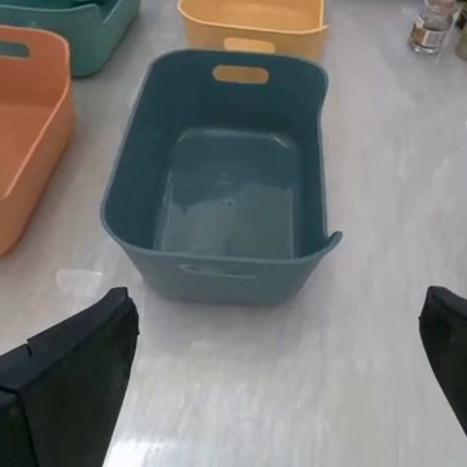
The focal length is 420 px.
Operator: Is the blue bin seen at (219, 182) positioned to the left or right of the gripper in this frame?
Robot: left
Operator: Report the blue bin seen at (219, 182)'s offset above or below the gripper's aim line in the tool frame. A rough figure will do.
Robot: 1 inch down
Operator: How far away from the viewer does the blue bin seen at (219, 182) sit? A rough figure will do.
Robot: 14 inches
